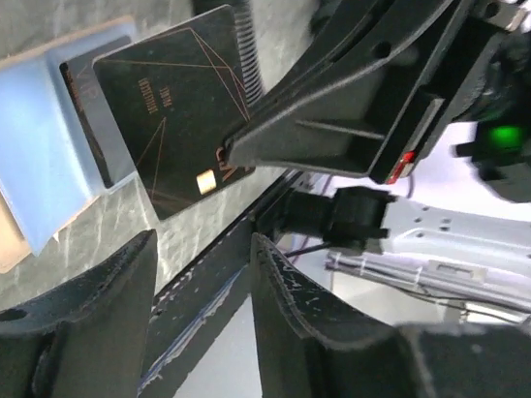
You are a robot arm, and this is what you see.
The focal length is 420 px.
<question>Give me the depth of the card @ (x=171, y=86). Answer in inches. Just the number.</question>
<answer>6.4</answer>
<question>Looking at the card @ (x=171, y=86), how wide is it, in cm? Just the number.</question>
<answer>5.3</answer>
